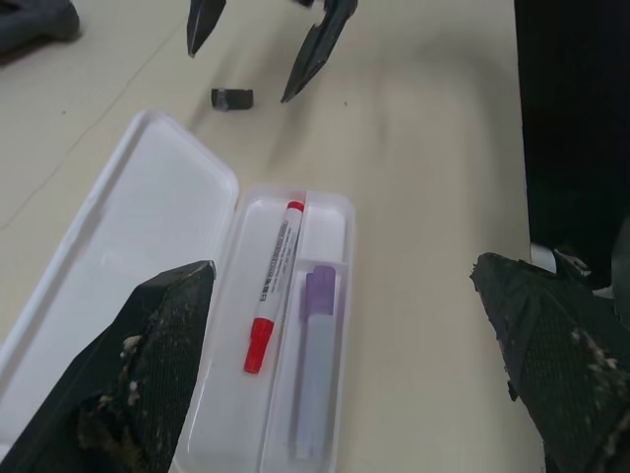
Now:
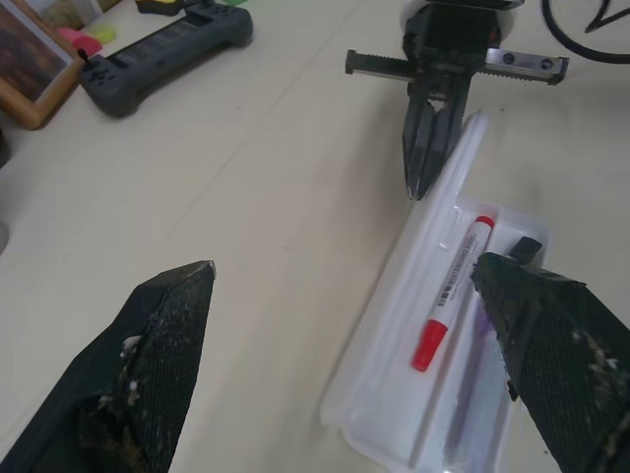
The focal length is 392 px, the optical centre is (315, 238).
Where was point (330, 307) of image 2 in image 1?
hidden
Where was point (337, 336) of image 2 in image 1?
hidden
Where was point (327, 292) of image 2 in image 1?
hidden
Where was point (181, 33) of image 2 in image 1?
out of view
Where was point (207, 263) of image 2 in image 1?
on the gripper
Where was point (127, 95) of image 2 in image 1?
out of view
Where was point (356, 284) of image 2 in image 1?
hidden
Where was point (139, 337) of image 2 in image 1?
on the gripper
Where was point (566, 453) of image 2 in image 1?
on the gripper
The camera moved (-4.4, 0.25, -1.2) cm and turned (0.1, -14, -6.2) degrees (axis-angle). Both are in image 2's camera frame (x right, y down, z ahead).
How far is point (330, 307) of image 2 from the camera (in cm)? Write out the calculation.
In image 1: hidden, so can't triangulate
Depth by eye ≈ 28.3 cm
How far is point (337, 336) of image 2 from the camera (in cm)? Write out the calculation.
In image 1: hidden, so can't triangulate
Depth by eye ≈ 27.1 cm
